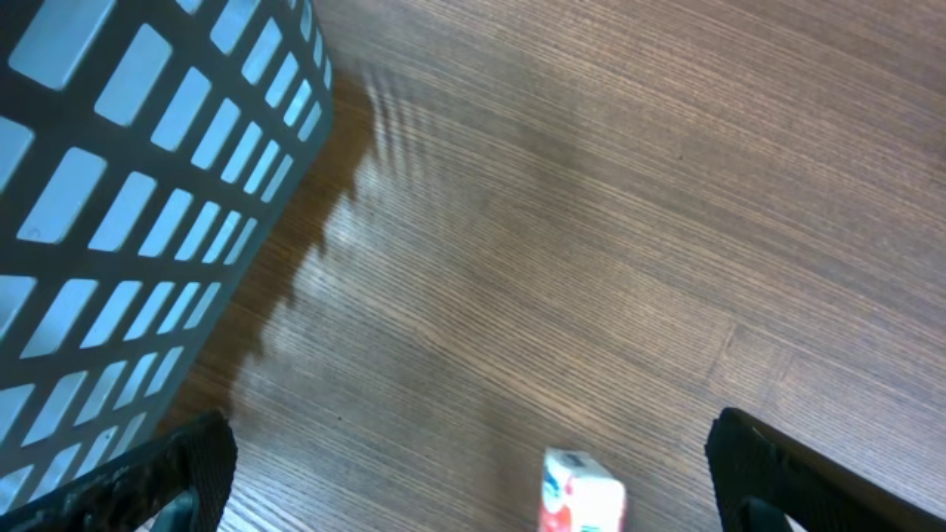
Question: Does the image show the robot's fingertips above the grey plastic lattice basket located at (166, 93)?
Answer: no

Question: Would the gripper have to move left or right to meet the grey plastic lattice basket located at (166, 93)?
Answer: left

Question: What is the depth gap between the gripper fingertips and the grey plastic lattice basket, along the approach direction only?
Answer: 7.6 centimeters

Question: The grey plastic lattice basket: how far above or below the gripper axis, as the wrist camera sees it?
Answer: up 5.7 centimeters

